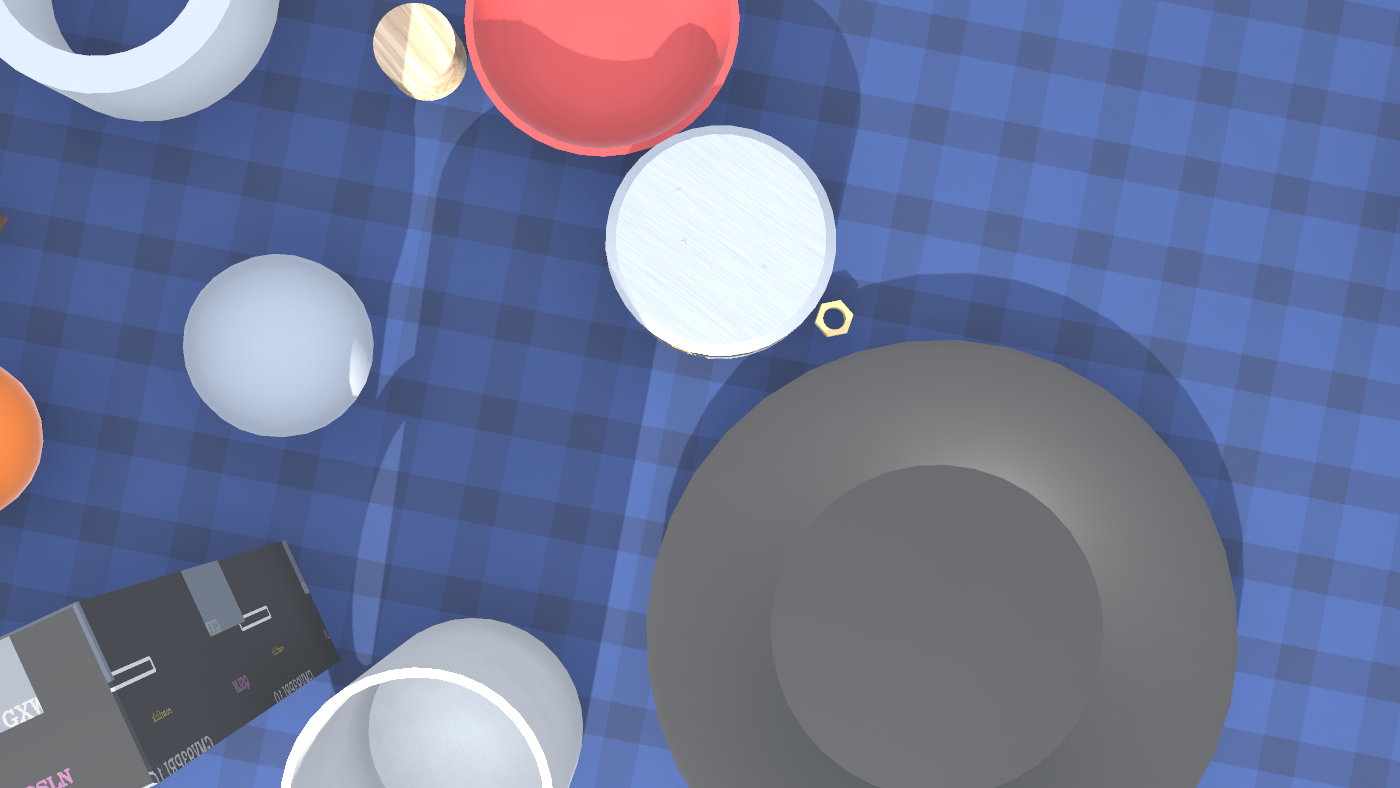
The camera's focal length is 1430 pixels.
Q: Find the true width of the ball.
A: 6.5 centimetres
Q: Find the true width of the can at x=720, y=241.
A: 8.4 centimetres
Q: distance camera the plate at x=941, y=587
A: 54.9 centimetres
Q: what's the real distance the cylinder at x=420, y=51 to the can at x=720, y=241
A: 13.3 centimetres
